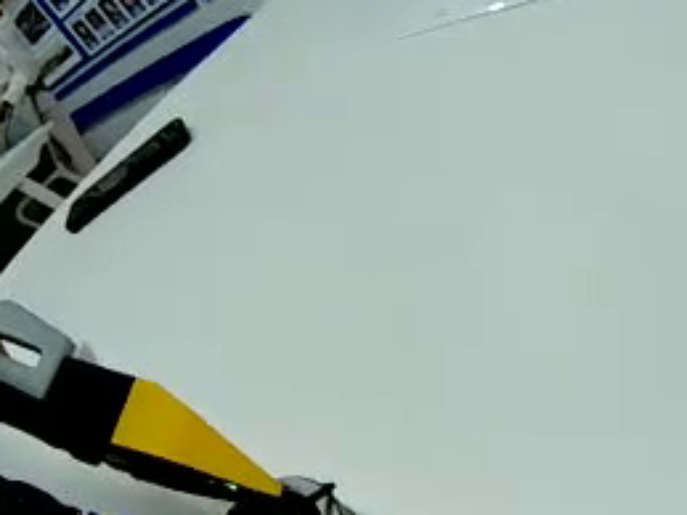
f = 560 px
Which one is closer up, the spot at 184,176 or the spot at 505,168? spot at 505,168
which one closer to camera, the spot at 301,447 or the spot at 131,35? spot at 301,447
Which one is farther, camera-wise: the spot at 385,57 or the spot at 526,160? spot at 385,57
